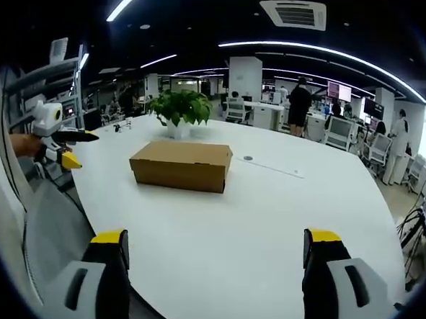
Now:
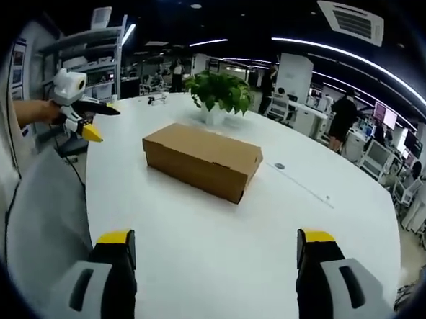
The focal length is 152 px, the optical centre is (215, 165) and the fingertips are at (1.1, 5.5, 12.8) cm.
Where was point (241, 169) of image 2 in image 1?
[218, 163]
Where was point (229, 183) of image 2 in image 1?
[210, 178]
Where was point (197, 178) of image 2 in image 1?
[181, 181]
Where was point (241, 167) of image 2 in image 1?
[218, 162]
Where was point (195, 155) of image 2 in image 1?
[178, 161]
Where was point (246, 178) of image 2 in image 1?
[224, 169]
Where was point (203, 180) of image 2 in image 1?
[187, 181]
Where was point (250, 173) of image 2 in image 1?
[226, 165]
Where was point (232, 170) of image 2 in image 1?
[211, 165]
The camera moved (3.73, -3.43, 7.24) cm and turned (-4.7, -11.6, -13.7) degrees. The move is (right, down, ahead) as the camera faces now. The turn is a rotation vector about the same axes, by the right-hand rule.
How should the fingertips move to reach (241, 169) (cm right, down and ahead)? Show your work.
Match in image 1: (218, 163)
Lens distortion: small
Corrected for the turn = (218, 163) rotated by (4.7, 11.6, 13.7) degrees = (251, 155)
Shift in y = 155 - 169 = -14 px
Pixels from centre = 155 - 165 = -10 px
Depth = (focal length · move down - pixels from centre · move ahead) / shift = (152 · (-3.43) - (-10) · 7.24) / (-14) = (-521.36 - (-72.4)) / (-14) = -448.96 / (-14) = 32.1 cm
Right of the camera = (x - centre x) · depth / focal length = (241 - 215) · 32.1 / 152 = 5.5 cm
Down from the camera = (y - centre y) · depth / focal length = (169 - 165) · 32.1 / 152 = 0.8 cm
Offset = (right, down, depth) - fingertips = (5.5, 0.8, 32.1) - (1.1, 5.5, 12.8) = (4.4, -4.7, 19.3) cm
If I closed now, would that point be between the fingertips? no
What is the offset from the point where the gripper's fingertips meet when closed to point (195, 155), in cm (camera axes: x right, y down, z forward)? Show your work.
Match in image 1: (178, 161)
Lens distortion: small
Corrected for the turn = (178, 161) rotated by (4.7, 11.6, 13.7) degrees = (212, 144)
Shift in x = 212 - 195 = 17 px
Pixels from centre = 212 - 215 = -3 px
Depth = (focal length · move right - pixels from centre · move ahead) / shift = (152 · 3.73 - (-3) · 7.24) / 17 = (566.96 - (-21.72)) / 17 = 588.68 / 17 = 34.6 cm
Right of the camera = (x - centre x) · depth / focal length = (195 - 215) · 34.6 / 152 = -4.6 cm
Down from the camera = (y - centre y) · depth / focal length = (155 - 165) · 34.6 / 152 = -2.3 cm
Offset = (right, down, depth) - fingertips = (-4.6, -2.3, 34.6) - (1.1, 5.5, 12.8) = (-5.7, -7.8, 21.8) cm
If I closed now, would that point be between the fingertips? no
